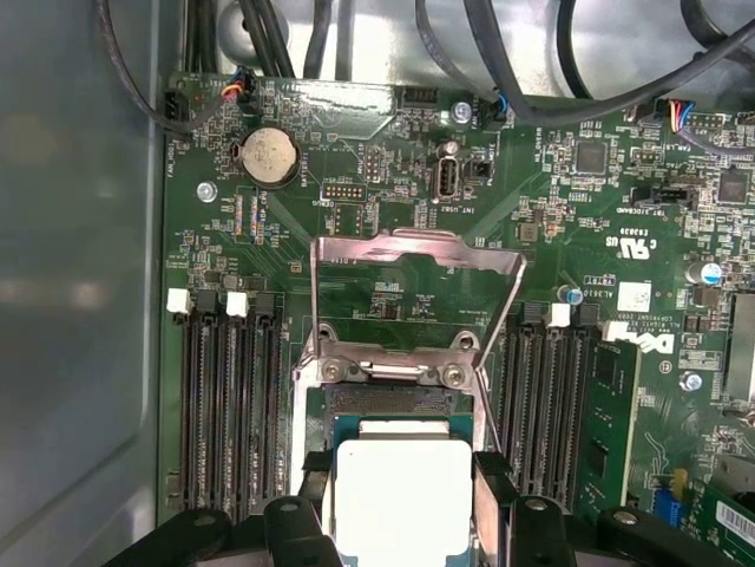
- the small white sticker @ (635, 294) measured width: 13mm
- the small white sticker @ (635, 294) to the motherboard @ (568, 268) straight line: 30mm
